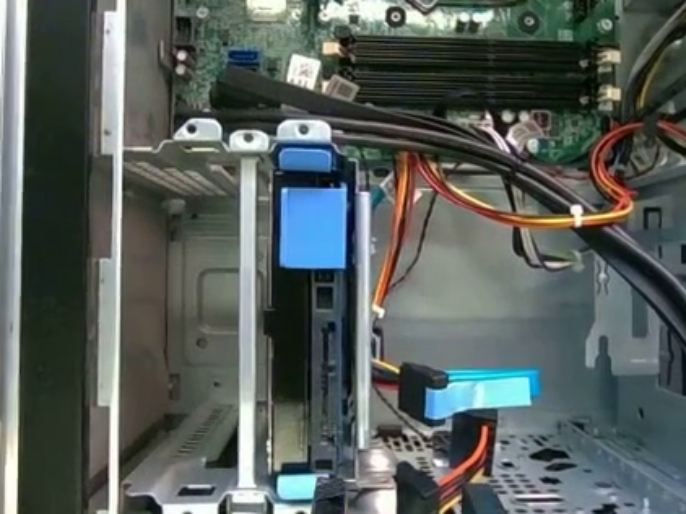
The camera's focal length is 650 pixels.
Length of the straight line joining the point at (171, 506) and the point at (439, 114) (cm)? Roughly 22.8 centimeters.
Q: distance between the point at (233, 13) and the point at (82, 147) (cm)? Roughly 19.1 centimeters.
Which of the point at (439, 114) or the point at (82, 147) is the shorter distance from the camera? The point at (82, 147).
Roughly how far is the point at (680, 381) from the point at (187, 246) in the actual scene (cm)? Roughly 28.9 centimeters.
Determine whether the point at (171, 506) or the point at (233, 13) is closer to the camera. The point at (171, 506).
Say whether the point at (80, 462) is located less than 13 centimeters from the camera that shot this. No.
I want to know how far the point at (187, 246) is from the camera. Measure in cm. Roughly 36.5 centimeters.
